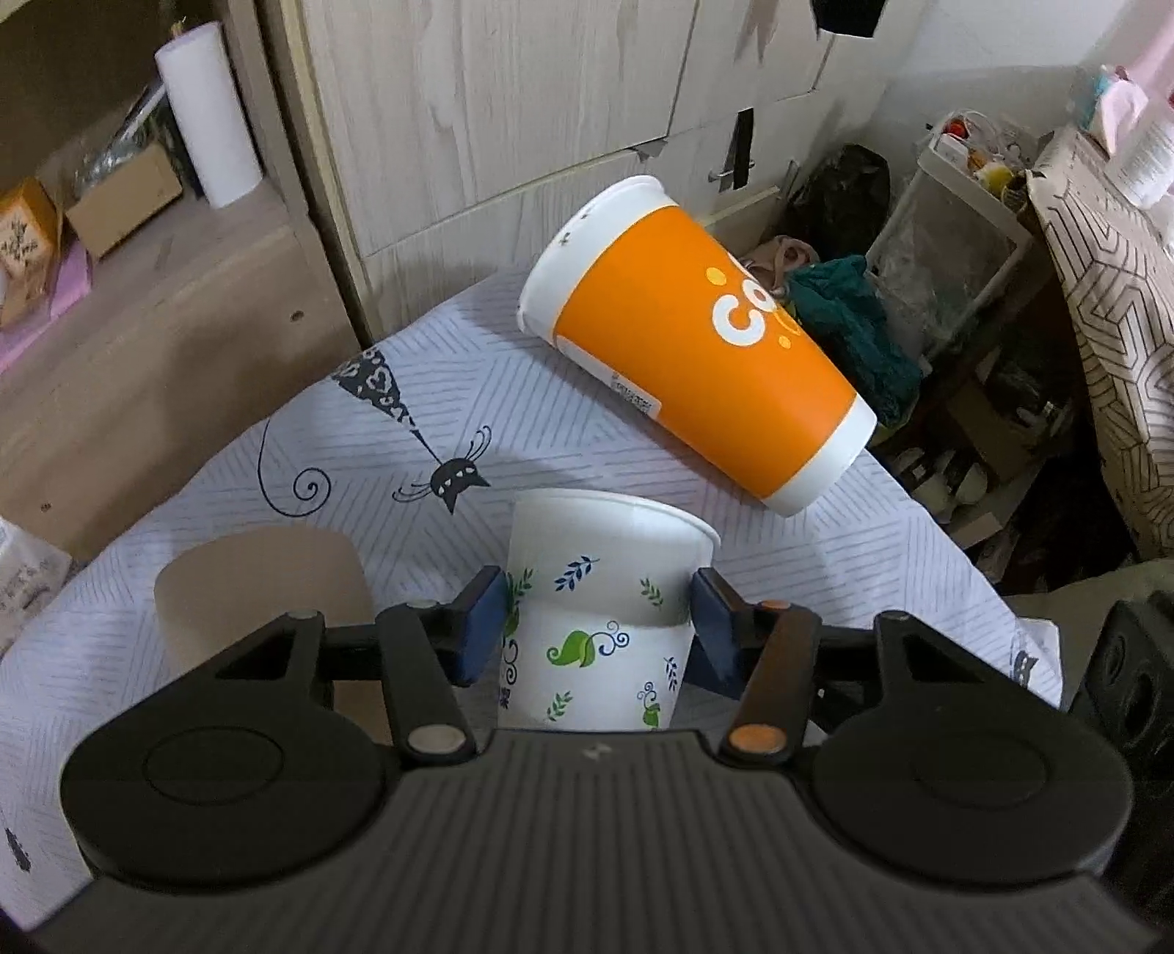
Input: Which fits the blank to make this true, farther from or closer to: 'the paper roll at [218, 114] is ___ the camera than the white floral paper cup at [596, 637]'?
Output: Farther from
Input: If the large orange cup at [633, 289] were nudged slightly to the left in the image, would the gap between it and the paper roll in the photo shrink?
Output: Yes
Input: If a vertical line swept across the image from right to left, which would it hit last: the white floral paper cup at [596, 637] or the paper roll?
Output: The paper roll
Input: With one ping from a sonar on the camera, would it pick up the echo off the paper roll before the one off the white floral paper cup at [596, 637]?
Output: No
